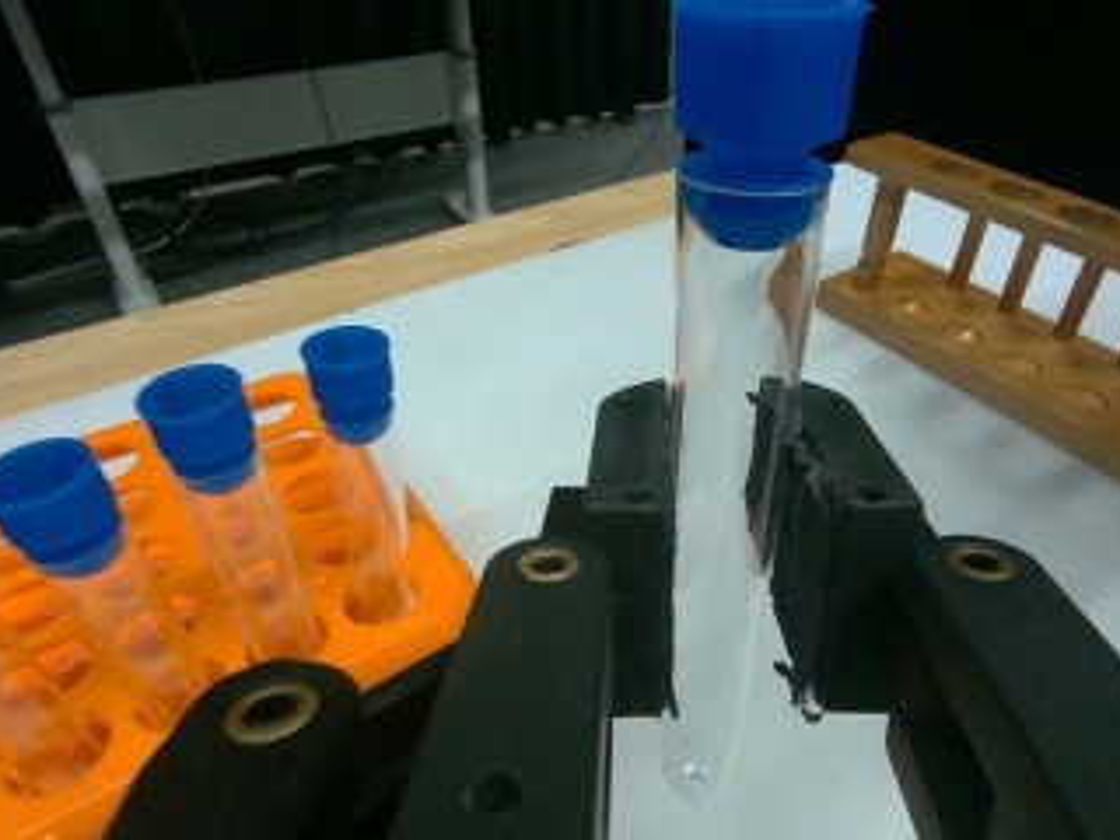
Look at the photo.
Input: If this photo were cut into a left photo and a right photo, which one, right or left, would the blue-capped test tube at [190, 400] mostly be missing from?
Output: right
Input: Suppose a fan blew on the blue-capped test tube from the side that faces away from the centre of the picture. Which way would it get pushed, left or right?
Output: right
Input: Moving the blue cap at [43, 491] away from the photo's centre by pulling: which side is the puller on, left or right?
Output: left
